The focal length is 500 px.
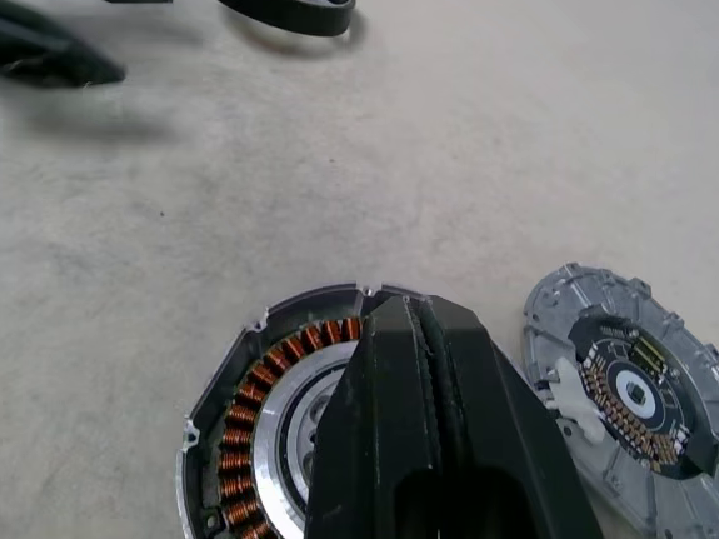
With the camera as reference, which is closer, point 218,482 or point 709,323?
point 218,482

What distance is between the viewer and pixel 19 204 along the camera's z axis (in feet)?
0.59

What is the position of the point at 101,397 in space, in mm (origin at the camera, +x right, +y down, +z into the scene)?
(-76, 38, 145)

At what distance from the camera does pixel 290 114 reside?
0.758ft

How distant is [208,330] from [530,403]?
0.396 feet

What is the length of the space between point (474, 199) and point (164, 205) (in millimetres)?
129

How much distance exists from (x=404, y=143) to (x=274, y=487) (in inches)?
6.44

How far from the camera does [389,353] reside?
0.07 metres

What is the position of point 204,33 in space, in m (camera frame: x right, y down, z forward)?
(-0.083, -0.127, 0.259)

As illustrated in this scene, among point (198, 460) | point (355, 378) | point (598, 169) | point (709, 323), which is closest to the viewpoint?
point (355, 378)

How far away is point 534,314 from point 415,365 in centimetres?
9.5

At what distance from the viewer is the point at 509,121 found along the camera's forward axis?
9.98 inches

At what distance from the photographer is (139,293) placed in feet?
0.55

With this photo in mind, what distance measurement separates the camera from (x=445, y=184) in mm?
220

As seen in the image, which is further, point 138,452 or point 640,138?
point 640,138

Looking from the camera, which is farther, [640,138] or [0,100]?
[640,138]

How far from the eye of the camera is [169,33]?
25.4cm

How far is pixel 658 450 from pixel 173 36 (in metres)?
0.28

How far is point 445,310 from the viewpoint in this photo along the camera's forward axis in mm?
83

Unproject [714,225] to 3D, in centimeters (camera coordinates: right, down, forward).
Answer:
(16.9, -2.1, 23.3)

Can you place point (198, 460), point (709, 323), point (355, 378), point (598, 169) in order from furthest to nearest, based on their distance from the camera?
point (598, 169), point (709, 323), point (198, 460), point (355, 378)

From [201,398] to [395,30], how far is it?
0.809ft

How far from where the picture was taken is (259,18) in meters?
0.24
